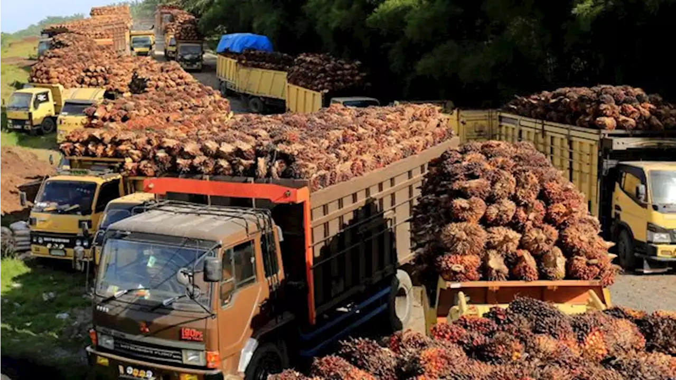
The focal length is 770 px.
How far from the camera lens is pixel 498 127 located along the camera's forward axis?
20.8 meters

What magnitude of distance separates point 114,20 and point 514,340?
58401mm

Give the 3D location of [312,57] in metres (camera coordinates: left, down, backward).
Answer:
(1.13, -5.84, -33.88)

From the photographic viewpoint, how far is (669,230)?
13.9 m

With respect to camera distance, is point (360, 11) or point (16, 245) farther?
point (360, 11)

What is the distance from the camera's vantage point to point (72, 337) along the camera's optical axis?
37.1 ft

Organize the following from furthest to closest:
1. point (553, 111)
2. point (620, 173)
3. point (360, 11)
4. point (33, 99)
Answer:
point (360, 11) → point (33, 99) → point (553, 111) → point (620, 173)

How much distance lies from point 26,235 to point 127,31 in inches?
1669

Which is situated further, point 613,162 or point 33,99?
point 33,99

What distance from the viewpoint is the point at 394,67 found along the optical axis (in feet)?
109

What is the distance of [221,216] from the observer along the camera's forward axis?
8602mm

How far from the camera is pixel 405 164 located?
1177 cm

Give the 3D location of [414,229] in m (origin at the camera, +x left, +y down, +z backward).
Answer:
(-1.08, 0.56, -10.85)

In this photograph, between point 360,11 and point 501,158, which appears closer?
point 501,158

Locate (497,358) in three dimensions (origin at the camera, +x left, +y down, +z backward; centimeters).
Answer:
(-124, 131, -598)

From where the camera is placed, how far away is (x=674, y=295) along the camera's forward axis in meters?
13.4

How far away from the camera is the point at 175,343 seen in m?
7.84

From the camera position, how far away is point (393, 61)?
33.7 metres

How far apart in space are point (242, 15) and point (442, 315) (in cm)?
4968

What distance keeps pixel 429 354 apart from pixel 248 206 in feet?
13.5

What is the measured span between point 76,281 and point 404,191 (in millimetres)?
6467

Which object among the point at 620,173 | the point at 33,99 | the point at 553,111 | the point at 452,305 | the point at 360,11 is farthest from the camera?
the point at 360,11

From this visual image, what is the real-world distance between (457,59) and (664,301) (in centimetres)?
1617
